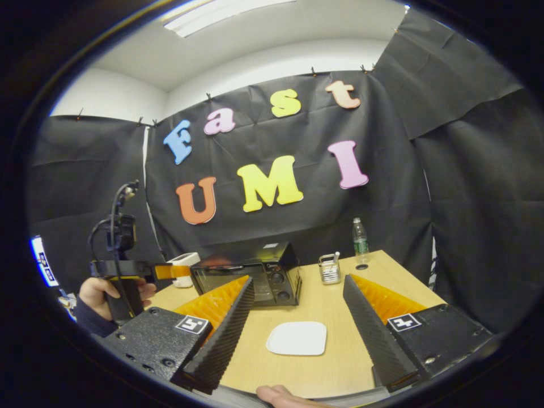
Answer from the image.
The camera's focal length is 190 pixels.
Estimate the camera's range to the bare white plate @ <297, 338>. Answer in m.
0.322 m
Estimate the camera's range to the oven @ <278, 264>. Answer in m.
0.490 m
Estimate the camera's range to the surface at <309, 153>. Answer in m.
1.025 m
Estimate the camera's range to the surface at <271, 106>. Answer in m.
1.102 m
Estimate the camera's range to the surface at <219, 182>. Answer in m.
1.138 m
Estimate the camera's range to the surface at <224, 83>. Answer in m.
1.386 m
